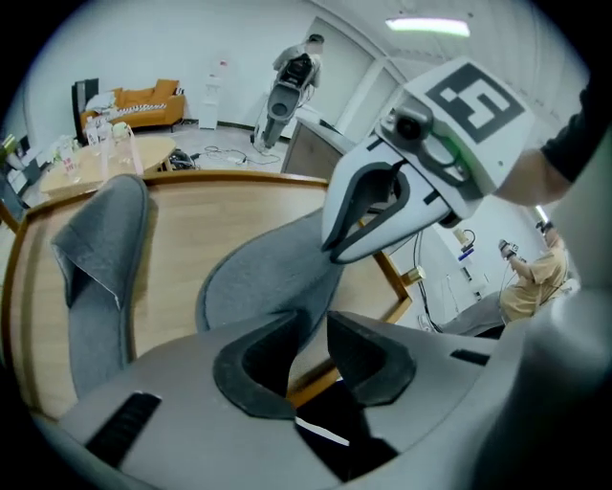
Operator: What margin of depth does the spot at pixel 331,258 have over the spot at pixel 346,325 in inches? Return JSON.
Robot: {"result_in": 1.8}
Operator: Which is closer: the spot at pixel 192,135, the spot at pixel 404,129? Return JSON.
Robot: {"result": "spot at pixel 404,129"}
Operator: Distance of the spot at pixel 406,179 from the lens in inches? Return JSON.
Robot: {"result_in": 3.6}
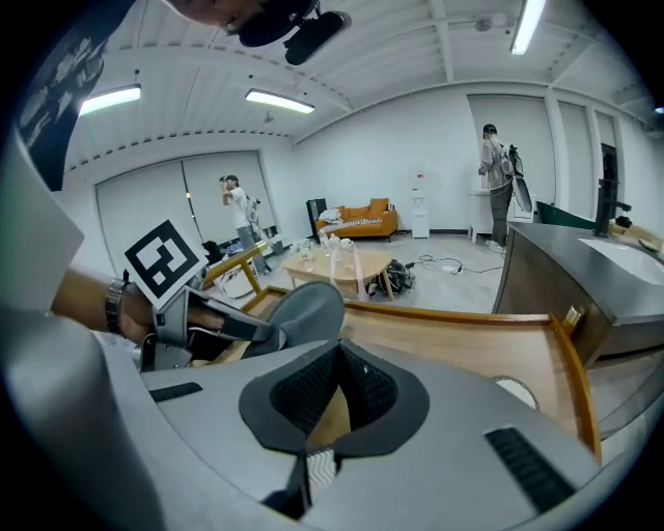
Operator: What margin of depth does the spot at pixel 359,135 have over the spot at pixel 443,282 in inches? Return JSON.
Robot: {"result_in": 51.1}
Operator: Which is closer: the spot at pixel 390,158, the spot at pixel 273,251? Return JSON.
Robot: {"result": "spot at pixel 390,158"}
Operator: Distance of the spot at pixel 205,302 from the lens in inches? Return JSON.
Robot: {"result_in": 5.0}
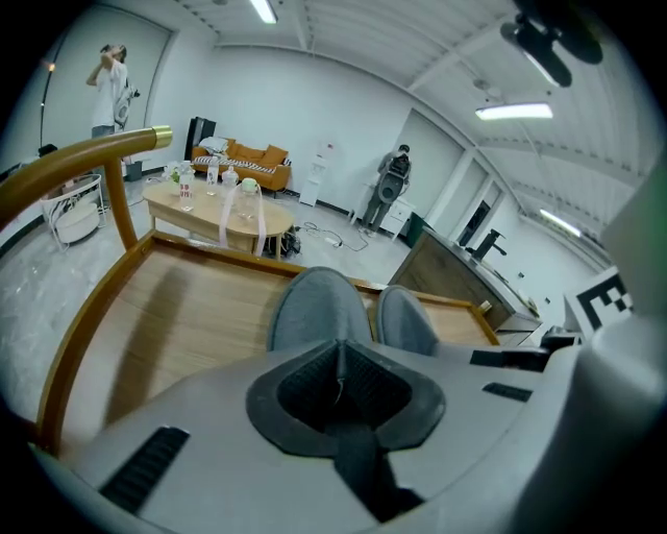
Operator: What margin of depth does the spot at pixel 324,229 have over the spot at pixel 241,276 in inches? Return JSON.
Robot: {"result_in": 76.8}
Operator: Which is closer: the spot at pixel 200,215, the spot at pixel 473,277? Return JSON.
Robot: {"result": "spot at pixel 473,277"}
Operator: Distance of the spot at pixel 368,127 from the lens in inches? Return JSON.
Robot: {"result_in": 88.5}
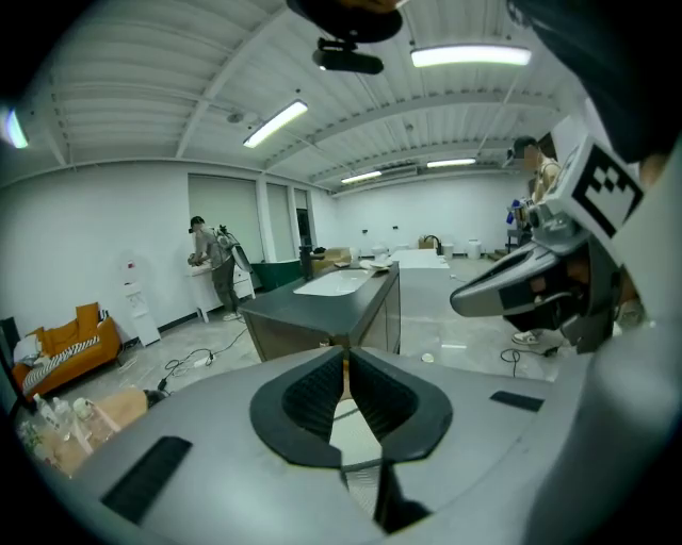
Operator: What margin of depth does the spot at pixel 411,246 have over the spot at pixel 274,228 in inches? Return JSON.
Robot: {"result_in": 45.3}
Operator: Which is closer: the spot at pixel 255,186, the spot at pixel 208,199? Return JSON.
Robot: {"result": "spot at pixel 208,199"}
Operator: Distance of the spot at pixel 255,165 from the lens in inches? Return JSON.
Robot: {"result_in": 110.7}
